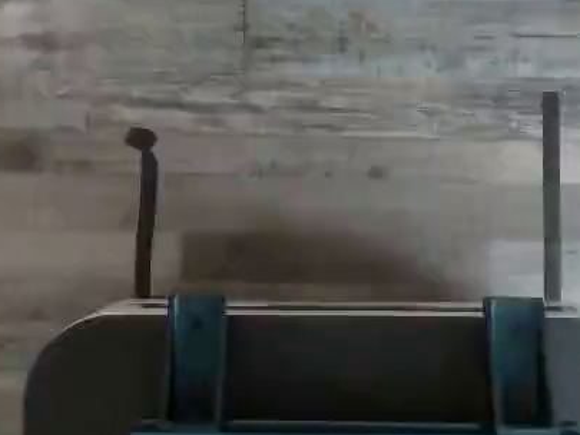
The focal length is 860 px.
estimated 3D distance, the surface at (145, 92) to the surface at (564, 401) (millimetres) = 567
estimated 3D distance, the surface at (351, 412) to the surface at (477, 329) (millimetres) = 115
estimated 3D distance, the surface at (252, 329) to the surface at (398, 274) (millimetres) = 353
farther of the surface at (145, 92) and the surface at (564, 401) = surface at (145, 92)
